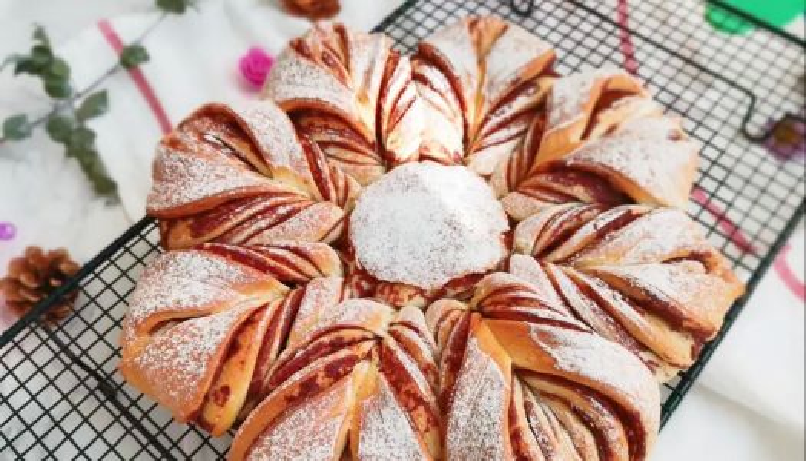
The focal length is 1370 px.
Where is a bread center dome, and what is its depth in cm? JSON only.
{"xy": [427, 225], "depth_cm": 60.5}
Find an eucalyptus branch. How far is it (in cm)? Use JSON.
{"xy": [99, 79], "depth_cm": 77.5}
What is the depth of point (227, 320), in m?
0.573
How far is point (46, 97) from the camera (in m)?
0.764
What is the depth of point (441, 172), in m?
0.620
